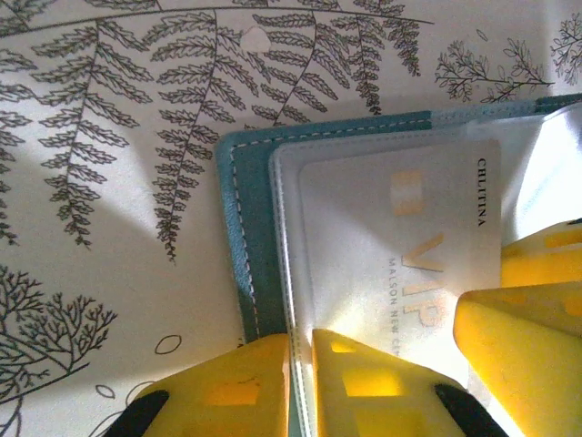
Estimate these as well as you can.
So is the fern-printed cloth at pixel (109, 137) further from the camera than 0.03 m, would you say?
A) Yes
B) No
A)
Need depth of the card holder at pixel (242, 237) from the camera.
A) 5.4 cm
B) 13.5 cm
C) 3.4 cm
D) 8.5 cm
D)
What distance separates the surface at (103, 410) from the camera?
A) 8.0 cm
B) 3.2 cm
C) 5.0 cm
A)
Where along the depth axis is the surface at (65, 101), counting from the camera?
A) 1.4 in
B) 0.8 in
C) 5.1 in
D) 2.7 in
D)
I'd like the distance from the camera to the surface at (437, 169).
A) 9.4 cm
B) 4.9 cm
A)
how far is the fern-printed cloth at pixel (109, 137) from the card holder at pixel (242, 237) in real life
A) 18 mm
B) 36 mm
B)
